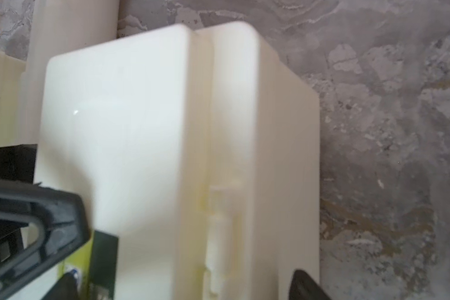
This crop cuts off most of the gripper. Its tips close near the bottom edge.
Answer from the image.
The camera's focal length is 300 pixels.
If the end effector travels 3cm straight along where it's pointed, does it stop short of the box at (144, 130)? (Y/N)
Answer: N.
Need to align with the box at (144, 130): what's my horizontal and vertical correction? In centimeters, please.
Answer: The move is 1.3cm to the left and 4.3cm up.
